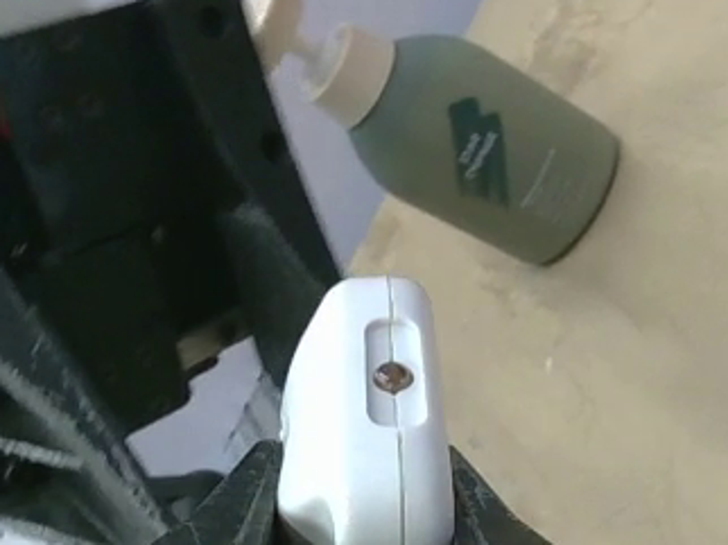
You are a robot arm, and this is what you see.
Input: Tell me the distance between the camera and pixel column 448, row 134. Round it. Reply in plain English.
Output: Around 43cm.
Input: Taking 21cm as the threshold, is pixel column 536, row 322 beyond it from the camera?
Output: yes
Input: Report the point-to-point distance between pixel column 448, row 134 and pixel column 536, row 322. Round it. Reply in plain English.
Output: Approximately 12cm.
Input: Measured from the camera, is pixel column 44, row 376 farther than pixel column 661, row 283?
Output: no
Input: Estimate how far pixel column 661, row 283 lies from pixel column 394, row 367 in the physical scene. Round it. Reply in plain English.
Output: Straight line: 34cm.
